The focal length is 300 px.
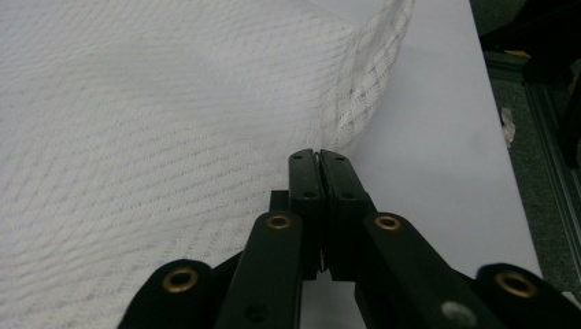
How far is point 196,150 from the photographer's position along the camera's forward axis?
15.2cm

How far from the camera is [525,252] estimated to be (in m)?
0.140

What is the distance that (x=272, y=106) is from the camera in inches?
6.80

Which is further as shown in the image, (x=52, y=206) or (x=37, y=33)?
(x=37, y=33)

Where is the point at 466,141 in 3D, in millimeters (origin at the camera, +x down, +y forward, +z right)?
(-13, 167, 99)

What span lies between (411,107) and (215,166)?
0.118 metres

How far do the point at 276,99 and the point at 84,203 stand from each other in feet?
0.363

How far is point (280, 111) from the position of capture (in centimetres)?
17.1

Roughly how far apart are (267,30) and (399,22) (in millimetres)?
80

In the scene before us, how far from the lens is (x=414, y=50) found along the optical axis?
0.198 m

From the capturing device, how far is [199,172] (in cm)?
14.0

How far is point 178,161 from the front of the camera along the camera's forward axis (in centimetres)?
14.8

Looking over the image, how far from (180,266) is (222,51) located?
154mm

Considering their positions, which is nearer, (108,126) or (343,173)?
(343,173)

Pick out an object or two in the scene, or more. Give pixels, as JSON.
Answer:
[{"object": "mesh bag", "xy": [136, 137]}]

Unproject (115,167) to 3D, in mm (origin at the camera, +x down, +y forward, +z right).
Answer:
(2, 146, -86)

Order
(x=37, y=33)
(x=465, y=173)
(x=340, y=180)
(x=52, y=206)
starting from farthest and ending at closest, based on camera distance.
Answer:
(x=37, y=33), (x=465, y=173), (x=52, y=206), (x=340, y=180)

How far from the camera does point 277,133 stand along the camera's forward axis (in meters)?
0.163
